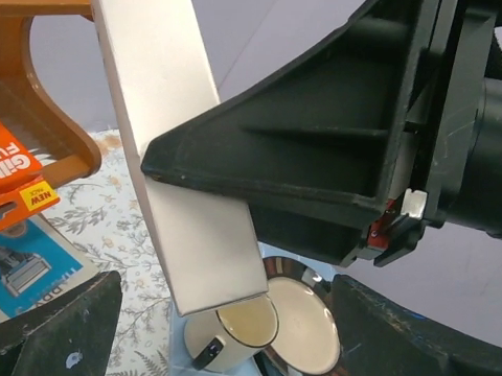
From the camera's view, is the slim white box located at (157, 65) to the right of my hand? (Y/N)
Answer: N.
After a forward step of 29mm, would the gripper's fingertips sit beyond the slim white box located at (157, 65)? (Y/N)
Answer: N.
